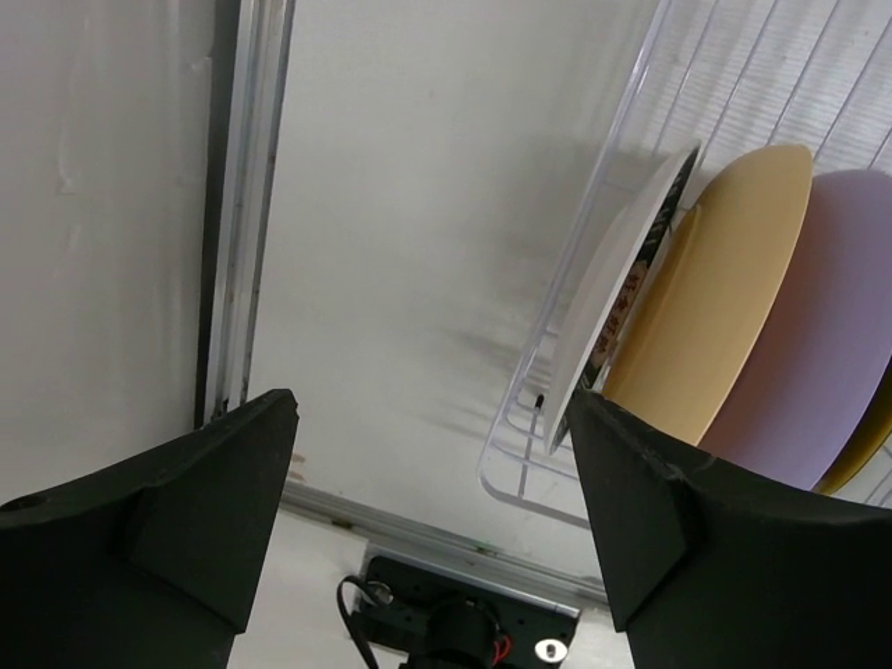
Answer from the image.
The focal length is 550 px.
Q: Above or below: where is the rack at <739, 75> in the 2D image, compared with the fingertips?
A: above
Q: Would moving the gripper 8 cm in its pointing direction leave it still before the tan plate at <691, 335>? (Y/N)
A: N
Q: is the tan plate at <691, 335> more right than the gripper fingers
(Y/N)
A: Y
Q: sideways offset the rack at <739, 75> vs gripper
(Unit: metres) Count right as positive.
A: +0.184
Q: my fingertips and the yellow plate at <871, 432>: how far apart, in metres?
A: 0.239
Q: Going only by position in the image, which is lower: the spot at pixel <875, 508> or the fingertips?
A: the spot at pixel <875, 508>
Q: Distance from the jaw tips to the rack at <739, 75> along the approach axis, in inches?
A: 9.9
